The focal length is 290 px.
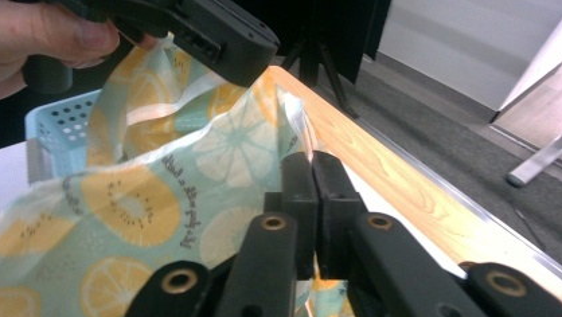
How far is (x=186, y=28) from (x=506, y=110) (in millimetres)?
1829

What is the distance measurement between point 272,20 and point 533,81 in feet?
4.522

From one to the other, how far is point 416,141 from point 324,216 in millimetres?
1465

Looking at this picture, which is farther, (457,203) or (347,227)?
(457,203)

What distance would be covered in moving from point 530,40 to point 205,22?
1.590m

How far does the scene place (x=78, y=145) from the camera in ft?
1.525

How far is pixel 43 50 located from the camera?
0.416 ft

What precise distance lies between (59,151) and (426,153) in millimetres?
1352

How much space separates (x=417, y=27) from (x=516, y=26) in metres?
0.463

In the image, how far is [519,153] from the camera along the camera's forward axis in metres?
1.335

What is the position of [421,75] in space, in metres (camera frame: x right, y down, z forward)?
(0.806, -0.475, 1.669)

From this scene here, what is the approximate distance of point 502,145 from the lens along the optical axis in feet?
4.493

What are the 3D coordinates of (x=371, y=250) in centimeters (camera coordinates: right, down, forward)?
(1.9, 1.9, 6.1)

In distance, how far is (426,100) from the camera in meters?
1.602

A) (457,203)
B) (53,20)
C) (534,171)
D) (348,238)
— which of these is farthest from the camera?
(534,171)

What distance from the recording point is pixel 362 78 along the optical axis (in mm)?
1753

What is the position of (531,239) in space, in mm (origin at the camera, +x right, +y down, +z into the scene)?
(915, 297, 1054)

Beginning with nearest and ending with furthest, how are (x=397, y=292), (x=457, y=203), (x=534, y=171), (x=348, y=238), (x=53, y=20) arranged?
1. (x=397, y=292)
2. (x=348, y=238)
3. (x=53, y=20)
4. (x=457, y=203)
5. (x=534, y=171)

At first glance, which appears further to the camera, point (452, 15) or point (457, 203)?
point (452, 15)

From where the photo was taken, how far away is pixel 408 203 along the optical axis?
0.421 m

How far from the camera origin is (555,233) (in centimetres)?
107.2

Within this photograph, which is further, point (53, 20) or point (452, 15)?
point (452, 15)

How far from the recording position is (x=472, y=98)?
1.491 metres
